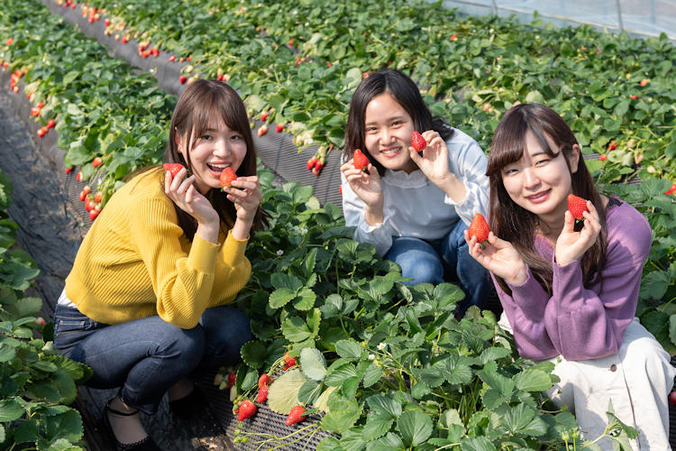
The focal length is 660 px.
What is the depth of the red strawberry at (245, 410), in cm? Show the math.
Endpoints: (246, 399), (246, 419)
True size ≈ 6.2 cm
Size in the image = 419 - 399 = 20 px
Depth = focal length * true size / size in the image = 660 * 6.2 / 20 = 204.6 cm
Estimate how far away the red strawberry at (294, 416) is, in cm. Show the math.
Endpoints: (286, 416), (306, 416)
True size ≈ 5.4 cm
Size in the image = 306 - 286 = 20 px
Depth = focal length * true size / size in the image = 660 * 5.4 / 20 = 178.2 cm
